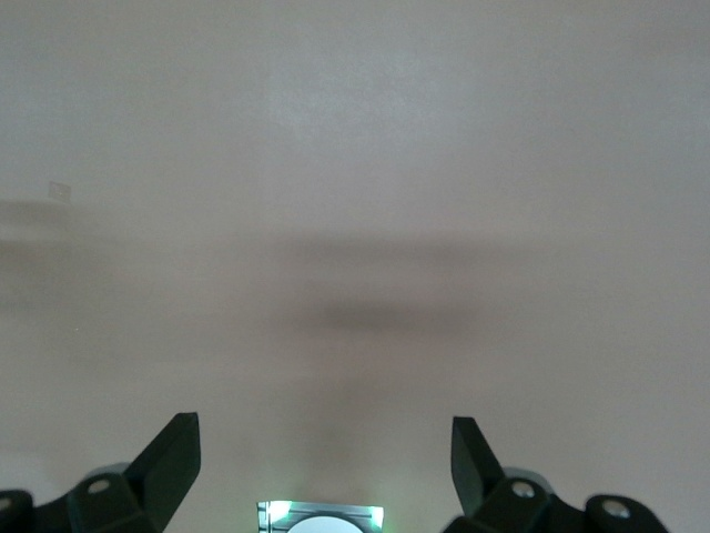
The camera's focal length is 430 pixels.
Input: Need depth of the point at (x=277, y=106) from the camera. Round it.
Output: Its depth is about 21 in.
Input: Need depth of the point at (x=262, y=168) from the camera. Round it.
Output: Its depth is about 21 in.
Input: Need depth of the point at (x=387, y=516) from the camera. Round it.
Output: Its depth is about 26 in.
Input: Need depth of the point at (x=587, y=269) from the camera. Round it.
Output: Its depth is about 22 in.
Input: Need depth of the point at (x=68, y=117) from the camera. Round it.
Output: Its depth is about 21 in.
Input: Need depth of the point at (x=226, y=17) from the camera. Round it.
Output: Its depth is about 20 in.
